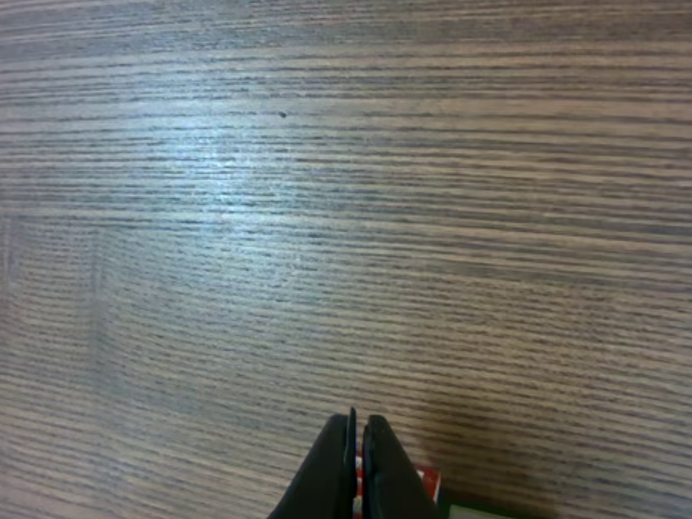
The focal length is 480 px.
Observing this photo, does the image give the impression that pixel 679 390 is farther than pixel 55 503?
No

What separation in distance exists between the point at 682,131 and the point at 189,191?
4.72 inches

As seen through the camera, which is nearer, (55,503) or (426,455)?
(426,455)

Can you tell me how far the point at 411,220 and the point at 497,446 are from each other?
0.188 feet

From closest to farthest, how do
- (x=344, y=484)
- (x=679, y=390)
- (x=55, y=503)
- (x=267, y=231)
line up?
1. (x=344, y=484)
2. (x=679, y=390)
3. (x=267, y=231)
4. (x=55, y=503)

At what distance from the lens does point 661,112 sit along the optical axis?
100 millimetres

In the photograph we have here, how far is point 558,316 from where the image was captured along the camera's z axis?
10.8 centimetres

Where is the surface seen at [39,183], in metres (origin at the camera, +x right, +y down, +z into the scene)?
(-0.095, -0.023, 0.151)

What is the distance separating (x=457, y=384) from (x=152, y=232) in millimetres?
93

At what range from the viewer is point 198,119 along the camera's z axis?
13.3 centimetres

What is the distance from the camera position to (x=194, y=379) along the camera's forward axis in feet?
0.449

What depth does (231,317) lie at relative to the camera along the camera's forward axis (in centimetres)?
13.2

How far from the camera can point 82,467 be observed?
0.150 m

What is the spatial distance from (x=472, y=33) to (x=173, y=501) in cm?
15.0

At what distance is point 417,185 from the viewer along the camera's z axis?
0.381 feet

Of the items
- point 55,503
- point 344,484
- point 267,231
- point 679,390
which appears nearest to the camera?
point 344,484

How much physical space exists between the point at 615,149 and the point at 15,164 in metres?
0.170

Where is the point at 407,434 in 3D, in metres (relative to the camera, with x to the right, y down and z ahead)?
(0.015, 0.044, 0.119)

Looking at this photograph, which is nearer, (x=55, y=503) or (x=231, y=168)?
(x=231, y=168)

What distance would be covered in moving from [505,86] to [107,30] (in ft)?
0.372

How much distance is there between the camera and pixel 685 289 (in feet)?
0.328

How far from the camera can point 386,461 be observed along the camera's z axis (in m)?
0.071

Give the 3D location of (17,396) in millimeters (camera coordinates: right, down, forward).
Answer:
(-106, 44, 157)
